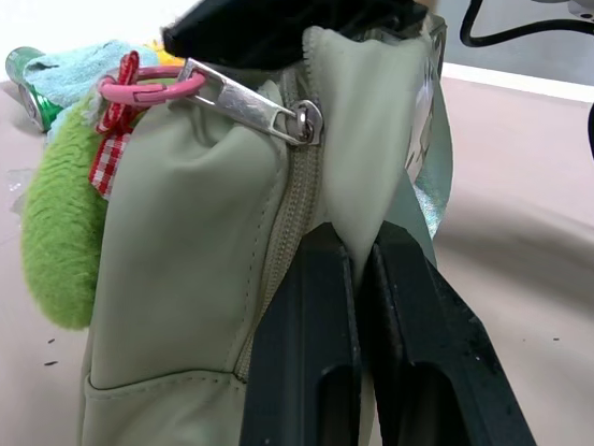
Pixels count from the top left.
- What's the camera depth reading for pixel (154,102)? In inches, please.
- Close to 4.2 inches.
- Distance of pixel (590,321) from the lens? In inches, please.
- Close to 9.8 inches.
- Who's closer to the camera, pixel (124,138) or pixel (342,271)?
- Pixel (342,271), by the look of it.
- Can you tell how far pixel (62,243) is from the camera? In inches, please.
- Depth: 4.7 inches.
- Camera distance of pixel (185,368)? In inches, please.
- The camera is 4.5 inches from pixel (185,368).
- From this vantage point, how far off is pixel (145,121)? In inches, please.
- Depth: 4.3 inches.
